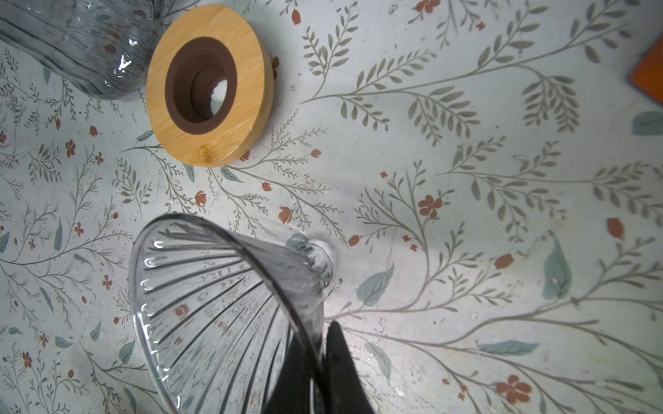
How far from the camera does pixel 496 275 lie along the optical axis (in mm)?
132

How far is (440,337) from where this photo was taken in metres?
0.142

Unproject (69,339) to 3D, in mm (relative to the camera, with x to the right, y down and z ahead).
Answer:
(-272, 141, 253)

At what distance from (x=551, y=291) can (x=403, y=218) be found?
0.083 meters

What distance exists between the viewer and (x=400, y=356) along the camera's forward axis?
149mm

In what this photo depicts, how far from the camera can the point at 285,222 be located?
0.560 ft

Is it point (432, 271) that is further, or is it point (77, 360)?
point (77, 360)

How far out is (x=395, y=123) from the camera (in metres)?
0.146

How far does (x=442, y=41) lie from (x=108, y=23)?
220 millimetres

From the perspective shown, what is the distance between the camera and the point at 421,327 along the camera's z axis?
0.476 ft

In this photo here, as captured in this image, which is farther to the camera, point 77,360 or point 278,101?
point 77,360

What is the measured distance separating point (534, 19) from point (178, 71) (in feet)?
0.710

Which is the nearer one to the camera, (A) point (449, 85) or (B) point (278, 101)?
(A) point (449, 85)

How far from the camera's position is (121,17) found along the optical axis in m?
0.162

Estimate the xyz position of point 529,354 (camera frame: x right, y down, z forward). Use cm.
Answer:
(11.6, 7.9, 12.8)

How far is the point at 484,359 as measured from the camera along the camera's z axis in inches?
5.32

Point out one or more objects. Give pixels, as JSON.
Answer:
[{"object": "wooden ring", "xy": [209, 85]}]

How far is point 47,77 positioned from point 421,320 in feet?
1.373
